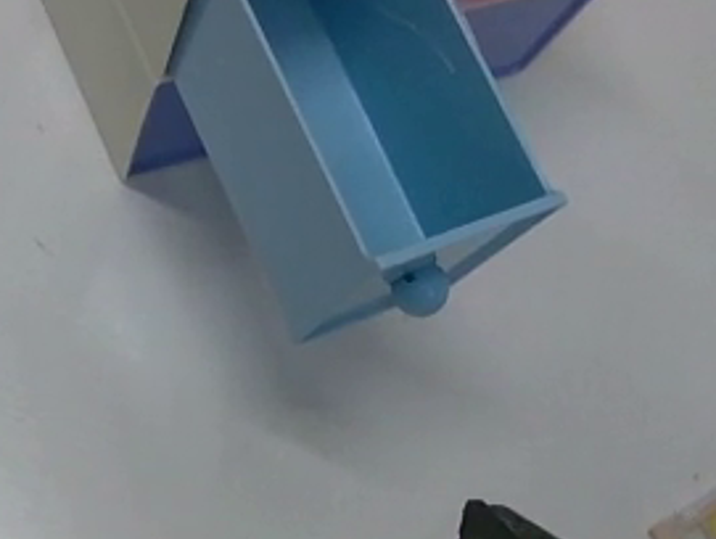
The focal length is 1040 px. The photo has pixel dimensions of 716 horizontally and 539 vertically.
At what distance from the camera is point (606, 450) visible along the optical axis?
1.613 ft

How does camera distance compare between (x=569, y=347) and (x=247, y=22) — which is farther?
(x=569, y=347)

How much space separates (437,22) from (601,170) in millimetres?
220

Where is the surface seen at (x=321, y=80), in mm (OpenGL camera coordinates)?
(-15, 70, -404)

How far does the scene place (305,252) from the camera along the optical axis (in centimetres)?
34.2

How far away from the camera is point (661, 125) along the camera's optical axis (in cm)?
58.8

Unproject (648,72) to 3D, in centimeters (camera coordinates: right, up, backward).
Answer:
(15.3, 10.3, -60.0)

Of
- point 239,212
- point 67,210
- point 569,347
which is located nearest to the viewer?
point 239,212

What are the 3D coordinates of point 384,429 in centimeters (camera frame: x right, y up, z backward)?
(1.1, -7.0, -45.4)

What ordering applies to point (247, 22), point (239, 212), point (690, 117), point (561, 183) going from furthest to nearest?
point (690, 117) → point (561, 183) → point (239, 212) → point (247, 22)

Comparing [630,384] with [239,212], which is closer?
[239,212]

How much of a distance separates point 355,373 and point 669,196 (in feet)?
0.691

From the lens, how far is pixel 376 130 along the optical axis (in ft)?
1.324

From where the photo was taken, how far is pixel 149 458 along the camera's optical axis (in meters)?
0.410

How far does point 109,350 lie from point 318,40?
0.148 meters

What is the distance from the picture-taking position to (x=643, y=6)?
620 millimetres

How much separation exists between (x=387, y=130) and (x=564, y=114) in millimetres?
193

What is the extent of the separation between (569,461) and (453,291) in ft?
0.307

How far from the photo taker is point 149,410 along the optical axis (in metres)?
0.418

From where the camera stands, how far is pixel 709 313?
547 millimetres

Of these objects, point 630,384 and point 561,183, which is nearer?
point 630,384

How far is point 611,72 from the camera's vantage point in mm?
590

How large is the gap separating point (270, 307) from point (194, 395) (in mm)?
55
